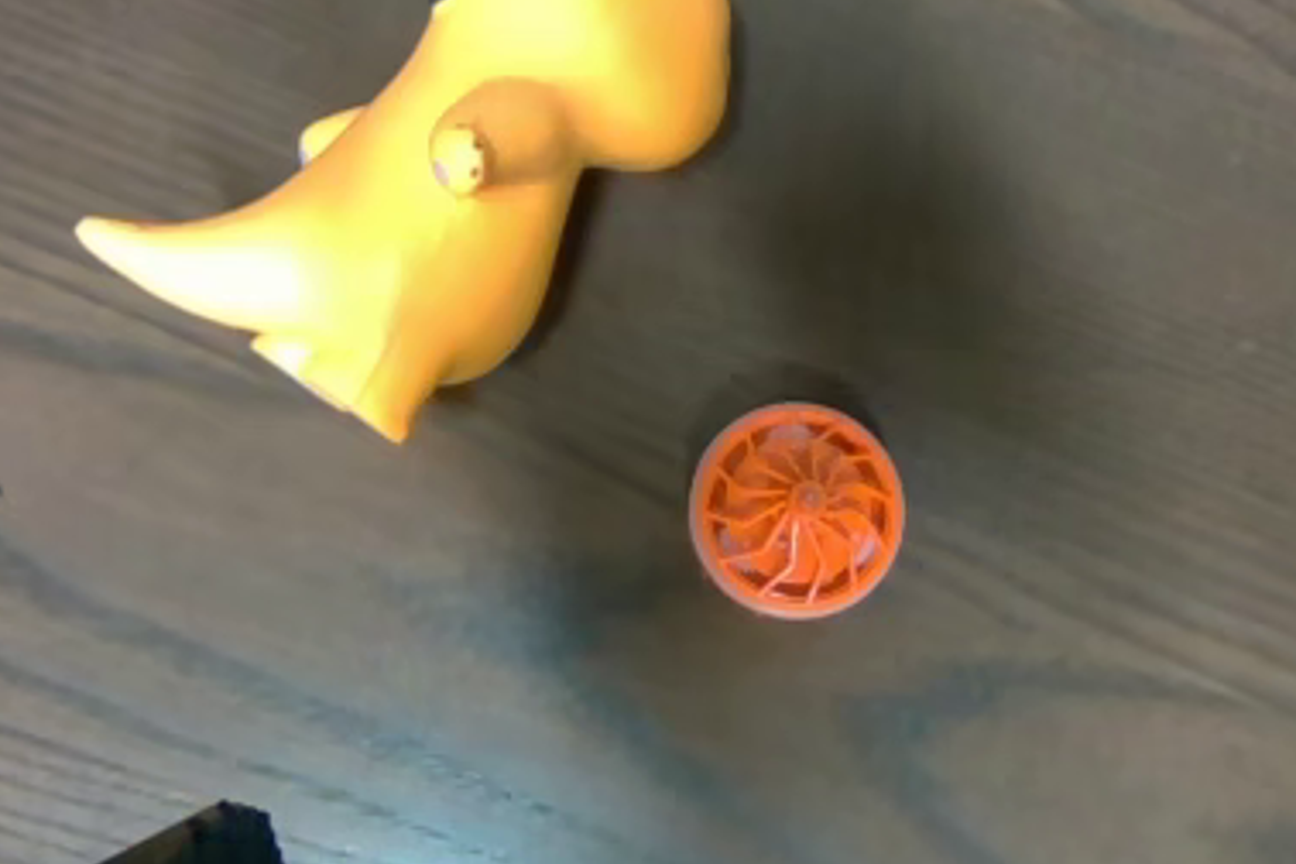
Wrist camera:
Prompt: Determine the physical width of the orange disc at (797,512). Tell me briefly.
Response: Approximately 51 mm.

Prompt: Which lies at the greater depth: the orange disc at (797,512) or the orange toy at (378,265)? Tell me briefly.
Response: The orange disc, I'd say.

